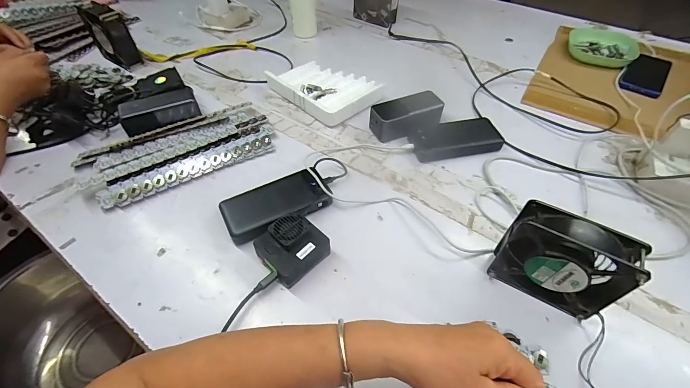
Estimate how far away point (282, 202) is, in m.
0.480
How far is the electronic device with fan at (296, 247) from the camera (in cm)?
43.2
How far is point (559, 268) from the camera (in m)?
0.355
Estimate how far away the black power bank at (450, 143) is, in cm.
59.1
